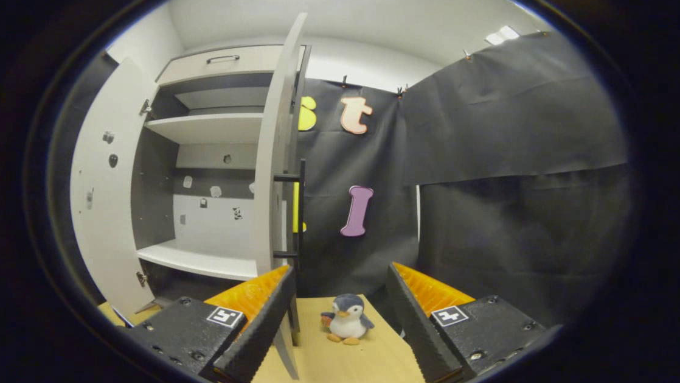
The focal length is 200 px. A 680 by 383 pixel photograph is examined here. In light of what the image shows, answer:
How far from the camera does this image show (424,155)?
3.236 feet

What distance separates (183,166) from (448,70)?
136.8 centimetres

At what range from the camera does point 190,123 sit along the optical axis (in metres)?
0.390

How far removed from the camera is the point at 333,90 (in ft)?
3.593

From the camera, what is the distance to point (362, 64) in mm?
1342

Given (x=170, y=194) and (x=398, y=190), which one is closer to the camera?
(x=170, y=194)

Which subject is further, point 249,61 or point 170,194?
point 170,194

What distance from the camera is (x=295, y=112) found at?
43.9 cm

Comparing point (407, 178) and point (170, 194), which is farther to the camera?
point (407, 178)

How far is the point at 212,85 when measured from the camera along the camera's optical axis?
43.9 centimetres

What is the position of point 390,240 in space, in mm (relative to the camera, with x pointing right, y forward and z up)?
(310, 1123, -341)

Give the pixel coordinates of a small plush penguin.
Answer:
[346, 326]

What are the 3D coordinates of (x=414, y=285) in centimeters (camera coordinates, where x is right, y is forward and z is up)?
(5.0, 10.8, -7.1)

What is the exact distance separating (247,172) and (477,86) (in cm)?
107.3

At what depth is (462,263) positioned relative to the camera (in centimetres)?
70.7

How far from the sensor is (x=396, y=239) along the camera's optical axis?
112.7 centimetres

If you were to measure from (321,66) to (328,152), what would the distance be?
2.736 ft

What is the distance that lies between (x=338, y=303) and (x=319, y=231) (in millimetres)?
537
